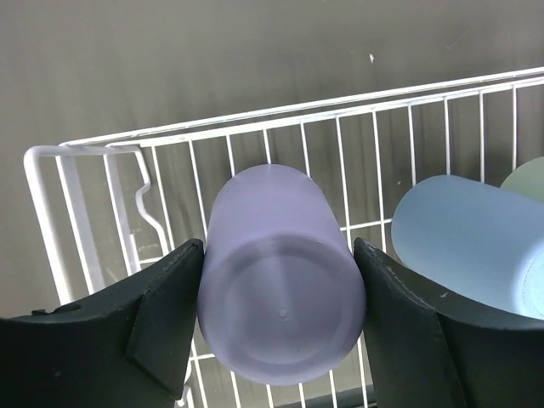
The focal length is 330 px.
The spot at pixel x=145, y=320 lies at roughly 8.3 centimetres from the camera.
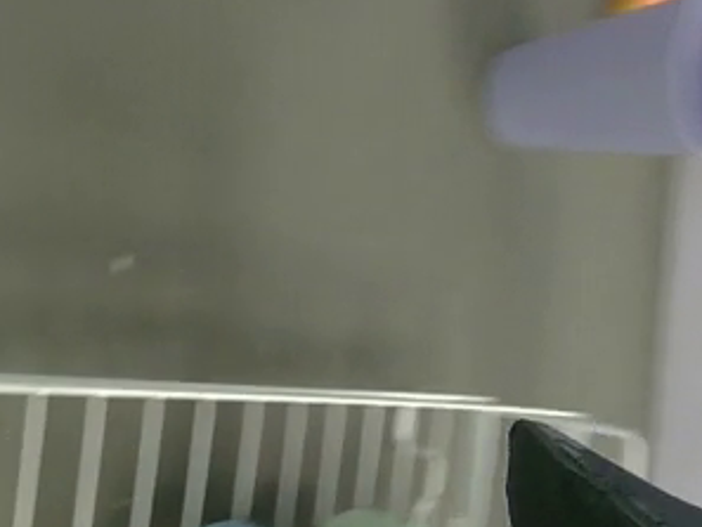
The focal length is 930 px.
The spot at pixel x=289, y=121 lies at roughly 46.6 centimetres from the camera.
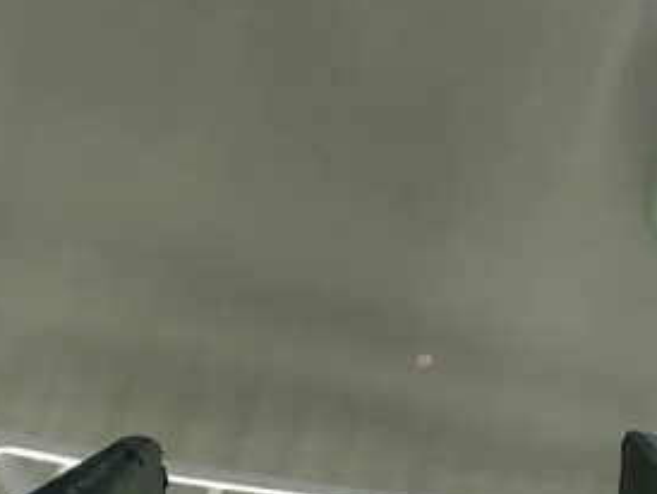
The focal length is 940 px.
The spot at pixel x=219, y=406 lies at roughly 35.3 centimetres from the camera.
